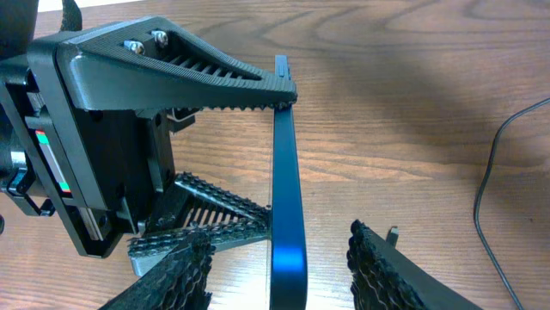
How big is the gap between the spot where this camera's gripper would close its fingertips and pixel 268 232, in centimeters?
5.9

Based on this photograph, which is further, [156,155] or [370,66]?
[370,66]

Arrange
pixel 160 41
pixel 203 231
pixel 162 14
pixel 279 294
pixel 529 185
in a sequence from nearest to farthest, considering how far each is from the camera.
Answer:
pixel 279 294 < pixel 160 41 < pixel 203 231 < pixel 529 185 < pixel 162 14

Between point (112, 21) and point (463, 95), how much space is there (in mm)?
622

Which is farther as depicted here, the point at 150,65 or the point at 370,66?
the point at 370,66

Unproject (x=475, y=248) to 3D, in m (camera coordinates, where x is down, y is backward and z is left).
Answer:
(0.120, -0.351, -0.258)

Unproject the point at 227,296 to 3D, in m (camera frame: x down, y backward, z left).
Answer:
(0.196, -0.381, 0.062)

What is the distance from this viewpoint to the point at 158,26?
4.77 inches

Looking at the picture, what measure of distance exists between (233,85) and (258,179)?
31.5 cm

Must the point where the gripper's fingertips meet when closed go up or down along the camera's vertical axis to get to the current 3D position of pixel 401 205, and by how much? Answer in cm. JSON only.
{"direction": "down", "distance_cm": 3.5}

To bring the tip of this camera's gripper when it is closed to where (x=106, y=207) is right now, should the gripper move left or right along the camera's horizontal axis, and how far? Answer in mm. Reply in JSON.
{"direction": "left", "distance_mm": 72}

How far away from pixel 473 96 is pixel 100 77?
0.464m

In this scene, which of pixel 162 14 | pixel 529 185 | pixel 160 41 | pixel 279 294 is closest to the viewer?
pixel 279 294

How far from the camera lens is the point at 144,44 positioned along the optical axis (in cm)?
10.9

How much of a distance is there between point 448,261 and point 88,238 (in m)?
0.392

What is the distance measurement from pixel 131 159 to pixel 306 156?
298 mm

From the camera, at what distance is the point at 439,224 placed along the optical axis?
36.3cm

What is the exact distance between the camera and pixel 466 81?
40.3cm

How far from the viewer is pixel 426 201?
0.372 meters

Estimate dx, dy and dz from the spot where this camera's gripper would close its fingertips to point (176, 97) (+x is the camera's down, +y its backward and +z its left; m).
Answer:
(-0.055, -0.006, 0.034)

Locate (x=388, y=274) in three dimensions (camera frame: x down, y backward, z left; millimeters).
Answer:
(30, -69, -29)

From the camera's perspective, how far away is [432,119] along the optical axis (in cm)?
39.7

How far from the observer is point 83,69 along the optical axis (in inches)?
3.41

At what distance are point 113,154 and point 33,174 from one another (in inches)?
1.45

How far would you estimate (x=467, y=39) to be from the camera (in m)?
0.417

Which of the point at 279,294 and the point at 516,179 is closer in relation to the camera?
the point at 279,294

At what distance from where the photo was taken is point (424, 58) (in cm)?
42.0
